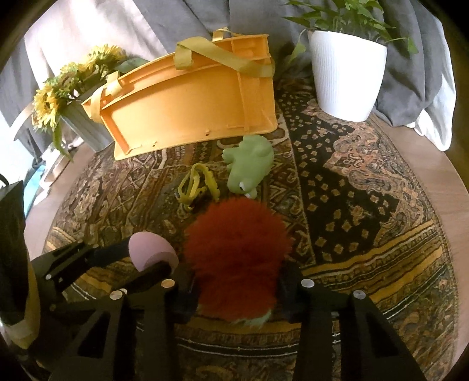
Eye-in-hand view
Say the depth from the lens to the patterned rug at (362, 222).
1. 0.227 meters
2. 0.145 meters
2
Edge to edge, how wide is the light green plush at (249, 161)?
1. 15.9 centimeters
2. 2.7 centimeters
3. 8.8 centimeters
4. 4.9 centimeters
4
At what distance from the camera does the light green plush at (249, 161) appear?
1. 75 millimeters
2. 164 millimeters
2
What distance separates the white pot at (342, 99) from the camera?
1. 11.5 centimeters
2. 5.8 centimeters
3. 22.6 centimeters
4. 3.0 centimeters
3
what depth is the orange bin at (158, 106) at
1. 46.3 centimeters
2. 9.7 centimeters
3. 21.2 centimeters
3
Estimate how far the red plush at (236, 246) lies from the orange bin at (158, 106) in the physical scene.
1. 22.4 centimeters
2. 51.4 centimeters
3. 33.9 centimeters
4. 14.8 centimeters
1
